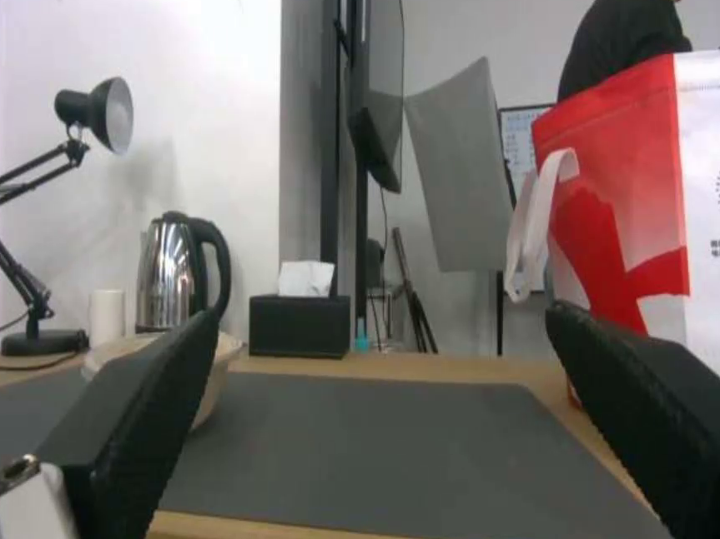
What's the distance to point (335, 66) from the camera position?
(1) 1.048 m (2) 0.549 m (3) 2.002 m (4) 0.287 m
(1) 1.048 m
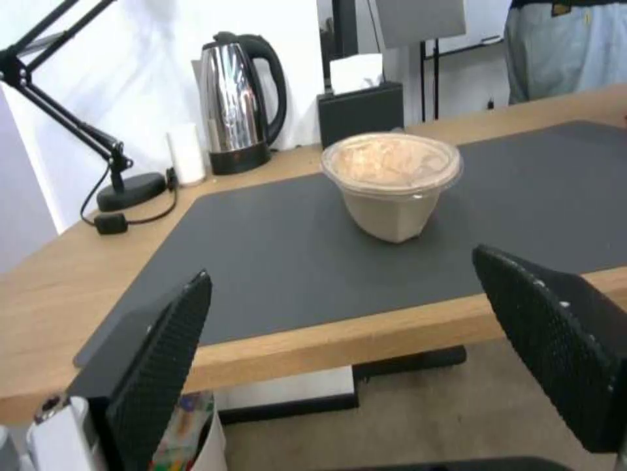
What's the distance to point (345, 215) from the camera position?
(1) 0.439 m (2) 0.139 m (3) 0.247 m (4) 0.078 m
(1) 0.439 m
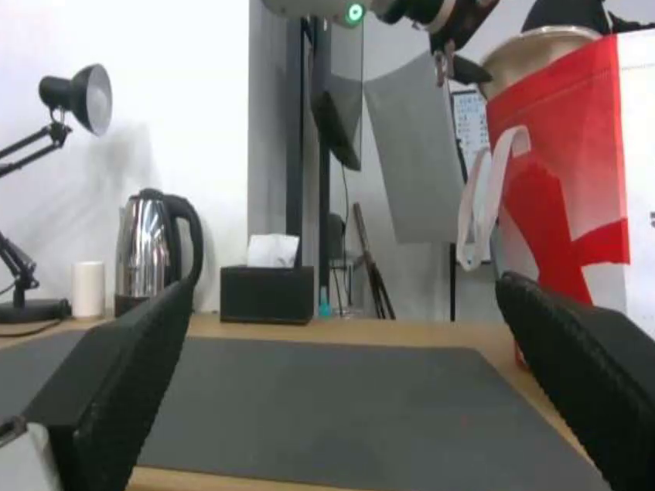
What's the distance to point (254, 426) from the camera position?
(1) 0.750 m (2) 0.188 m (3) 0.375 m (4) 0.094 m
(3) 0.375 m
